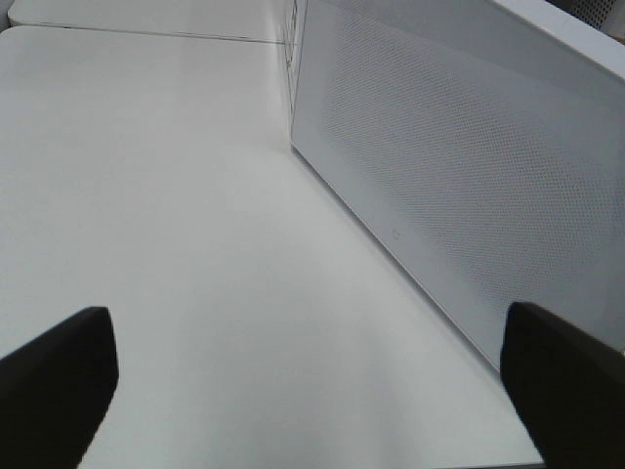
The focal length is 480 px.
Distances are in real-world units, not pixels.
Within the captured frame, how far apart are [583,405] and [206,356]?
321mm

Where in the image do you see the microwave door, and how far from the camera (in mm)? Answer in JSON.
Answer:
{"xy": [469, 176], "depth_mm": 339}

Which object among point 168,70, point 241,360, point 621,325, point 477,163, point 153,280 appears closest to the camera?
point 621,325

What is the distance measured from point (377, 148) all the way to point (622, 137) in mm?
199

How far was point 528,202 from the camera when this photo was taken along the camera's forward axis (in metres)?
0.305

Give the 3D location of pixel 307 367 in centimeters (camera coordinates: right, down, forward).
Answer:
(-0.3, 12.1, 37.8)

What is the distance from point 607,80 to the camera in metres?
0.239

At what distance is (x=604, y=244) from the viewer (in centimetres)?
27.2

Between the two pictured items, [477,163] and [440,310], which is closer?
[477,163]

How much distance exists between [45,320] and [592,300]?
0.385 m

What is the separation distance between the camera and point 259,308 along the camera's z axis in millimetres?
408

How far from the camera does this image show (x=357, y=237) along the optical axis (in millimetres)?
474

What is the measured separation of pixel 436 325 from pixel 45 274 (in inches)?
13.11

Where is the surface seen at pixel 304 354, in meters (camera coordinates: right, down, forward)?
(-0.005, 0.112, 0.386)

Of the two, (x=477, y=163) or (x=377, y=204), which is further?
(x=377, y=204)

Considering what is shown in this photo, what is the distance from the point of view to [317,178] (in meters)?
0.525

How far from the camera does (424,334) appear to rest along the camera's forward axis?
16.18 inches

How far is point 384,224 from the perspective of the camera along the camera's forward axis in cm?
44.7

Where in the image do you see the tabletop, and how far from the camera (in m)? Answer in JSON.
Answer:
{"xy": [196, 245], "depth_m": 0.444}
